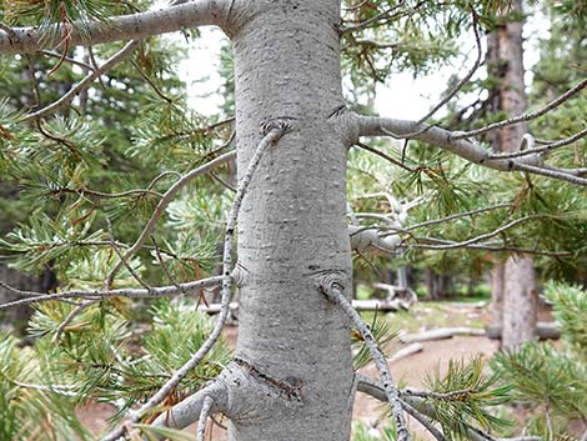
In camera coordinates, the point at (286, 33) has a depth of 103.3 cm.
Looking through the camera, the tree branch located at (164, 206) is about 116.1 cm away.
The estimated depth of the bark knot located at (272, 382) from the camera is 100.3 cm.
The depth at the point at (296, 282) is 101.2 cm.
From the lens, the bare twig located at (488, 234) is about 123.7 cm away.
